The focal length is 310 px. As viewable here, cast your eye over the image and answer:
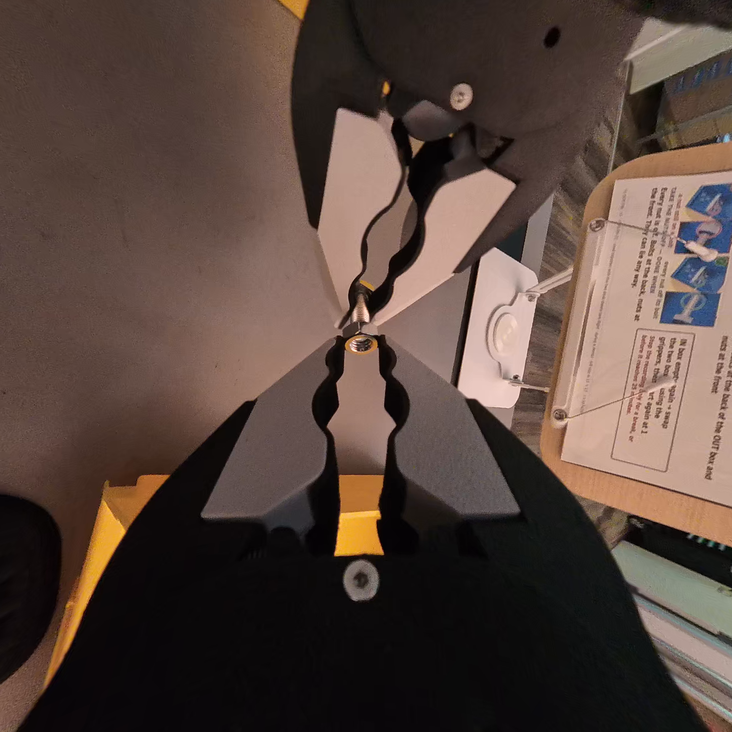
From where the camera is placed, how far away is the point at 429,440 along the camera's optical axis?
81mm

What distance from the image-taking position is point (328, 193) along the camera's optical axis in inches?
4.37

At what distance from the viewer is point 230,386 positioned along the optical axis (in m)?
0.256

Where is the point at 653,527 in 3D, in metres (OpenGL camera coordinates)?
(3.467, -1.953, -3.706)

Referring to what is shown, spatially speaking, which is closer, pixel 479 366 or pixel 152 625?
pixel 152 625

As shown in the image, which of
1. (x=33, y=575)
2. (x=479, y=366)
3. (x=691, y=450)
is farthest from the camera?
(x=479, y=366)

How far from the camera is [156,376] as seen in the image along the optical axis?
225mm

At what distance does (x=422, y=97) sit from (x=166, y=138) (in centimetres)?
21.5

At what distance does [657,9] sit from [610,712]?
5.31 inches

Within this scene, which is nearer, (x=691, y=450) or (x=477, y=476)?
(x=477, y=476)

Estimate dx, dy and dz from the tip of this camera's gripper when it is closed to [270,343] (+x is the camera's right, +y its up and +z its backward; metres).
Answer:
(-0.083, 0.007, -0.118)

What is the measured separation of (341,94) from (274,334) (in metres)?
0.203

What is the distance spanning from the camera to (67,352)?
19.6cm

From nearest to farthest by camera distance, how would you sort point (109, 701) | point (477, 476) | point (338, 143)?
1. point (109, 701)
2. point (477, 476)
3. point (338, 143)

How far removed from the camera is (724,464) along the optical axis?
255mm

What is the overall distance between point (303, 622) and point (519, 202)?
0.134 metres

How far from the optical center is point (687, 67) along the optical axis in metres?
2.233

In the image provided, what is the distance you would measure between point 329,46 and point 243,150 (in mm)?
200

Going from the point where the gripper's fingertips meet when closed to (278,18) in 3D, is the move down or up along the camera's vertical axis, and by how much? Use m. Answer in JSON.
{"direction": "up", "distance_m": 0.263}

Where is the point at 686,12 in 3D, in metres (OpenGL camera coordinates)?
(0.067, 0.074, -0.064)

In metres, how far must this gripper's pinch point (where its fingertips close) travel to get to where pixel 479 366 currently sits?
0.339

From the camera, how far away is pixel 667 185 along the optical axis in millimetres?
285

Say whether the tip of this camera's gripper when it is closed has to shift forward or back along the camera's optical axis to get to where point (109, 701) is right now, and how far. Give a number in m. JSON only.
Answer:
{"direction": "back", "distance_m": 0.114}

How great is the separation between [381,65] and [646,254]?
33.5cm

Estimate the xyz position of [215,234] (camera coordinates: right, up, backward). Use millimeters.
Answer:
(-116, 101, -236)

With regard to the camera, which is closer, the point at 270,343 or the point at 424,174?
the point at 424,174

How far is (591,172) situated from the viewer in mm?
2214
